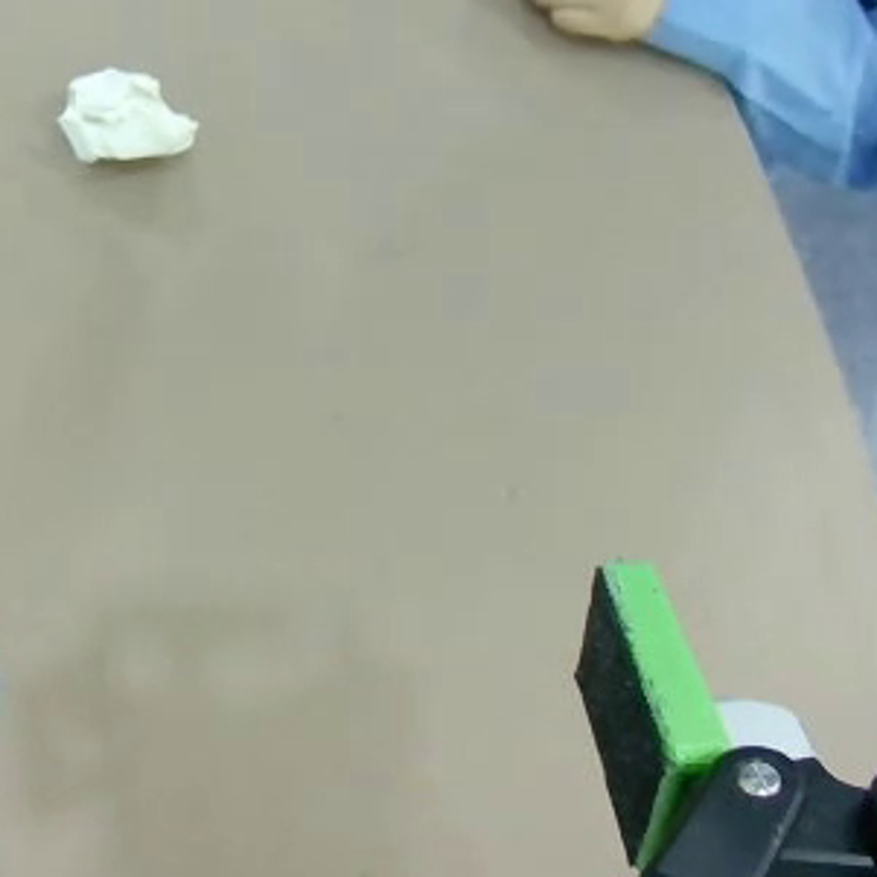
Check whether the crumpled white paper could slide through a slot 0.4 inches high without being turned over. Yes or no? No
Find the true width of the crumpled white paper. Around 2.1 inches
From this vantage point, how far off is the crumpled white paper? Around 19.7 inches
